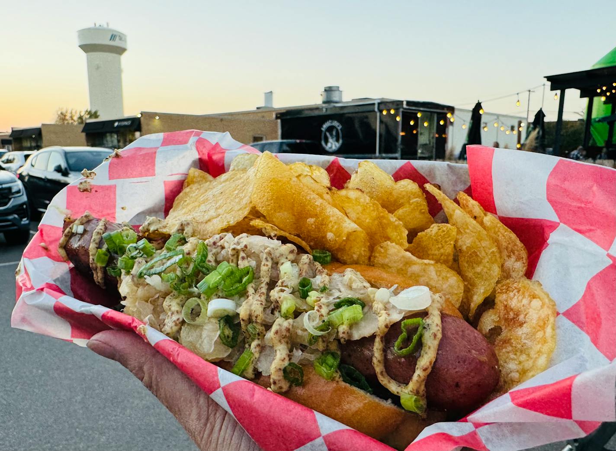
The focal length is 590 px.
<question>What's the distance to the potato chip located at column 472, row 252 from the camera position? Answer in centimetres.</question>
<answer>Approximately 23.1 centimetres.</answer>
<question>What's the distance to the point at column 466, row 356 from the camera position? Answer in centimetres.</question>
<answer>Approximately 19.9 centimetres.</answer>
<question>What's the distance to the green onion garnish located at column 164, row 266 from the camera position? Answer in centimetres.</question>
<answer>Approximately 22.9 centimetres.</answer>
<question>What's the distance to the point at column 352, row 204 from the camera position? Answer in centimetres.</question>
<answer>Approximately 24.1 centimetres.</answer>
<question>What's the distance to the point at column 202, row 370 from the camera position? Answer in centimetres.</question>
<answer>Approximately 21.0 centimetres.</answer>
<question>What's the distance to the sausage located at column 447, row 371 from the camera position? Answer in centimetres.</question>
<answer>Approximately 19.9 centimetres.</answer>
